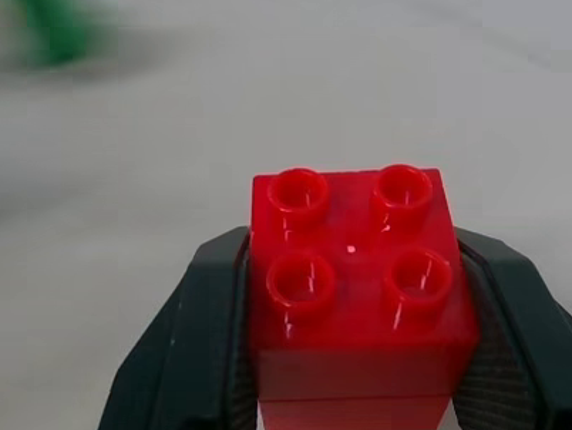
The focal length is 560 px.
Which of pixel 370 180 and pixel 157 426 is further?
pixel 370 180

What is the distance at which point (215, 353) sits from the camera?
0.063 m

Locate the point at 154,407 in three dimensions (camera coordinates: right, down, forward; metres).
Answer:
(-0.014, 0.021, 0.061)

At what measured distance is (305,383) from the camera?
0.080m

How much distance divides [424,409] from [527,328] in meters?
0.028

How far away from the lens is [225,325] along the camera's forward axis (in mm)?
67

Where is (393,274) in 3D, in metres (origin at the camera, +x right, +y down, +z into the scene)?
(0.014, 0.008, 0.073)

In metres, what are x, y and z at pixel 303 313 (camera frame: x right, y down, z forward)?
(0.002, 0.013, 0.072)

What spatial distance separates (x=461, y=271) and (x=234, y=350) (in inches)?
1.34

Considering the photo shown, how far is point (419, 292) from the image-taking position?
0.075 metres

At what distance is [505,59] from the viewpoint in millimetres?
205

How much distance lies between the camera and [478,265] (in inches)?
3.07

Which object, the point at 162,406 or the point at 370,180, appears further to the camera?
the point at 370,180

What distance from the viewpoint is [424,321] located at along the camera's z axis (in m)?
0.072

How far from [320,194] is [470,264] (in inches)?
0.91

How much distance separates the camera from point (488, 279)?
0.244ft

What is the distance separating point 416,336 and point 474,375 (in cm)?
1.1

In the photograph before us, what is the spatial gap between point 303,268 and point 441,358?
22 mm

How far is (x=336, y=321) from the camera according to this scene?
0.074 meters
